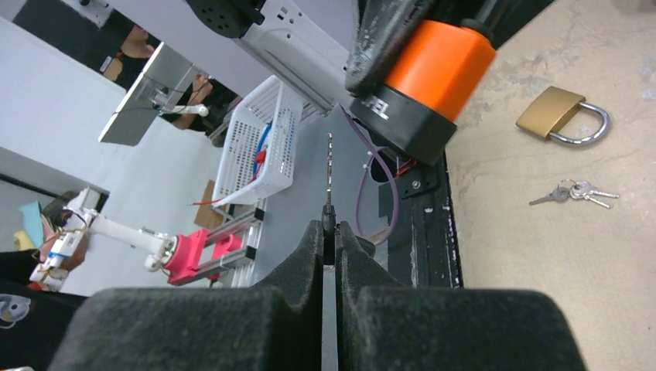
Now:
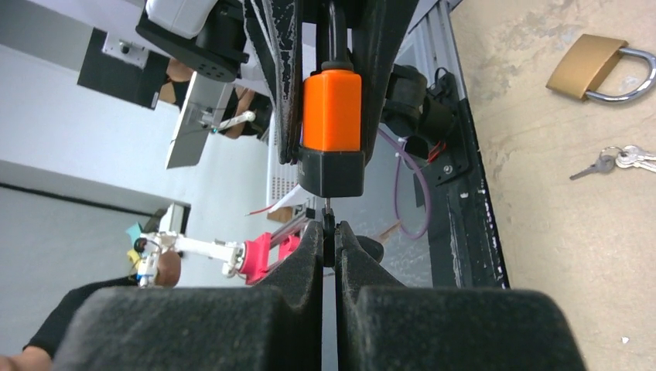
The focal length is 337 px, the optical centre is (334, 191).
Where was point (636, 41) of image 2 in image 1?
[592, 99]
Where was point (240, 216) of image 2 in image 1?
[165, 211]
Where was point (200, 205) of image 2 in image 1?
[121, 194]
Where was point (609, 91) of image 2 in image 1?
[568, 135]
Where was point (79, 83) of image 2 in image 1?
[16, 20]
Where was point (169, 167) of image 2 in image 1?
[104, 140]
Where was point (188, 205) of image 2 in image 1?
[106, 193]
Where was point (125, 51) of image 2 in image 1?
[84, 3]
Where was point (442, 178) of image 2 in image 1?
[408, 192]
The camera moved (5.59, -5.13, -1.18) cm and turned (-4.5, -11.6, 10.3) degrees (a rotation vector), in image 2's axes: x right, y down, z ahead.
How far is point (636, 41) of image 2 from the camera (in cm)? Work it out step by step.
In image 1: (592, 99)
Lens distortion: small
With the camera's turn undone = (592, 99) rotated by (4.5, 11.6, -10.3) degrees = (704, -16)
Disparity in x = 704 - 636 = 68 px
Pixels from centre = 704 - 334 = 370 px
Depth = (focal length * move right - pixels from centre * move ahead) / disparity = (337 * 5.59 - 370 * (-1.18)) / 68 = (1883.83 - (-436.6)) / 68 = 2320.43 / 68 = 34.1 cm
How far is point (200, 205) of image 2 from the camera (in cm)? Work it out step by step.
In image 1: (121, 194)
Lens distortion: small
With the camera's turn undone = (121, 194) rotated by (4.5, 11.6, -10.3) degrees = (208, 197)
Disparity in x = 208 - 200 = 8 px, too small to triangulate
Depth by eye: about 265.4 cm
